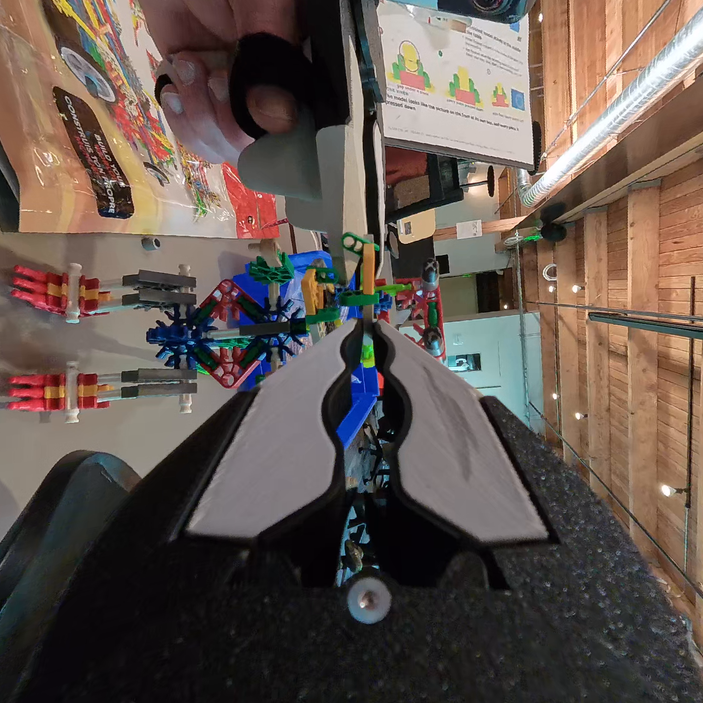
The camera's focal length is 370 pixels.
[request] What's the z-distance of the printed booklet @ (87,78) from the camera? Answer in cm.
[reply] approx. 25.3 centimeters
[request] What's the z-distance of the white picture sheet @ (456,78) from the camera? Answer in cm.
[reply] approx. 44.7 centimeters
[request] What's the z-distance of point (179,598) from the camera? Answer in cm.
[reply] approx. 5.5 centimeters
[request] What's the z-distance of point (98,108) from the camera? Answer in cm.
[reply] approx. 25.7 centimeters
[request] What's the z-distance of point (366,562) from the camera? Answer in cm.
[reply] approx. 234.0 centimeters
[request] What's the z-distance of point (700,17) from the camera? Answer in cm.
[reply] approx. 215.4 centimeters
